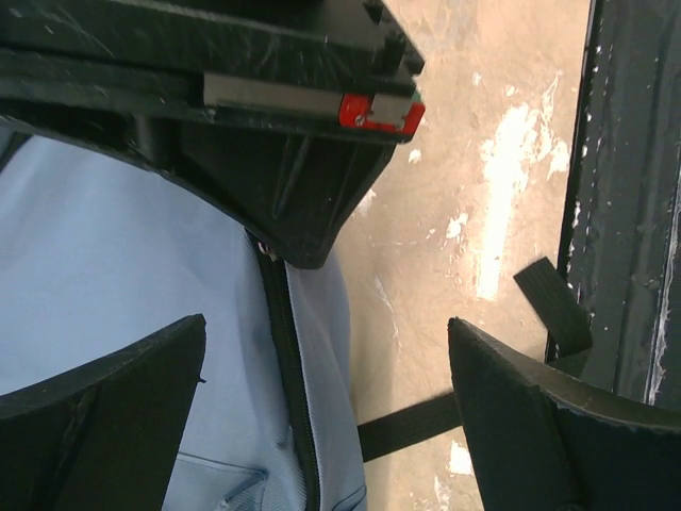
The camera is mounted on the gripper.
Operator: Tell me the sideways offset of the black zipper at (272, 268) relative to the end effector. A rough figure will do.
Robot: 2 centimeters to the left
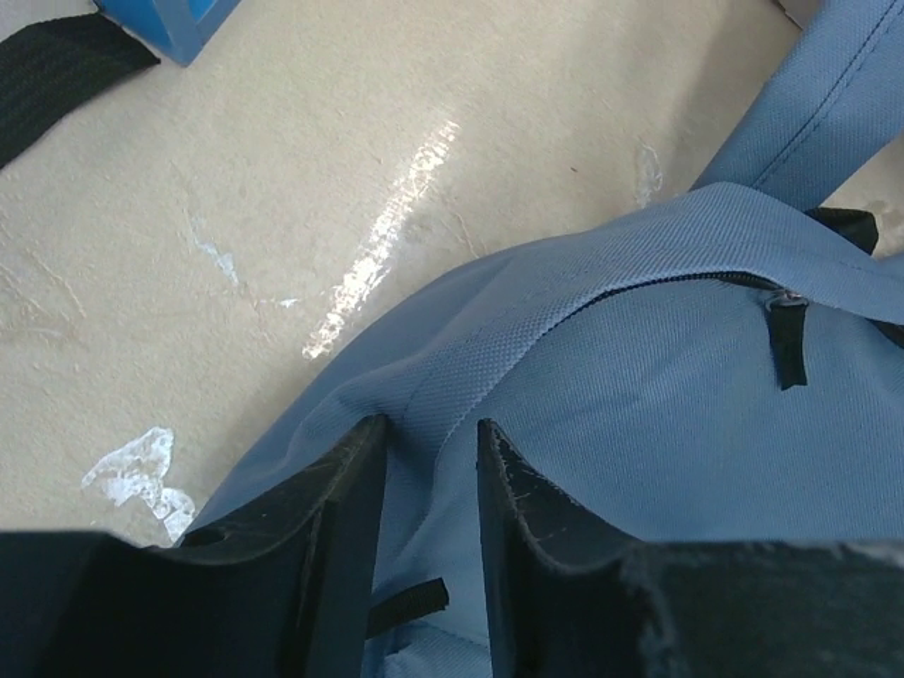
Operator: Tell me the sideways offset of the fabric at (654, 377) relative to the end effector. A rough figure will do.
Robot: 8 centimeters to the right
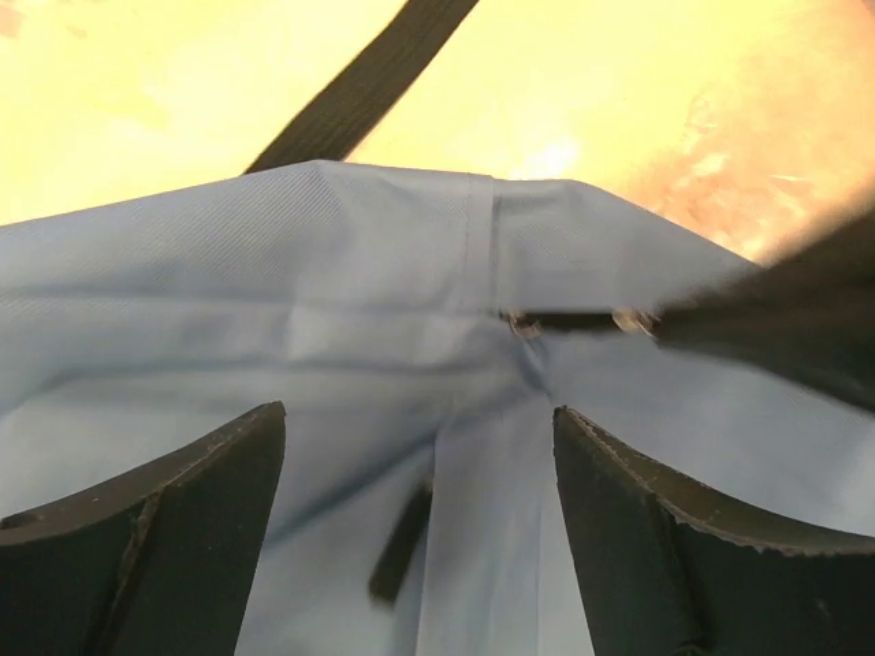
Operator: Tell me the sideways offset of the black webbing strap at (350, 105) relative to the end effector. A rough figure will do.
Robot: 3 centimeters to the left
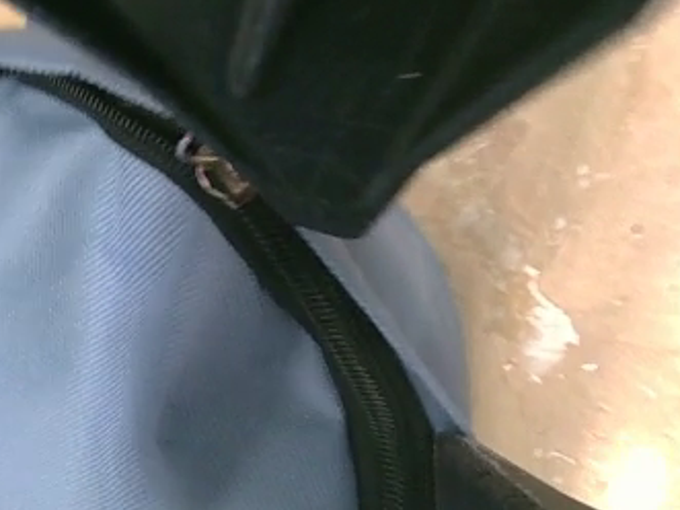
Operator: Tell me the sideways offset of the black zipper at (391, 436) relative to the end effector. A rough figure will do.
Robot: 4 centimeters to the right
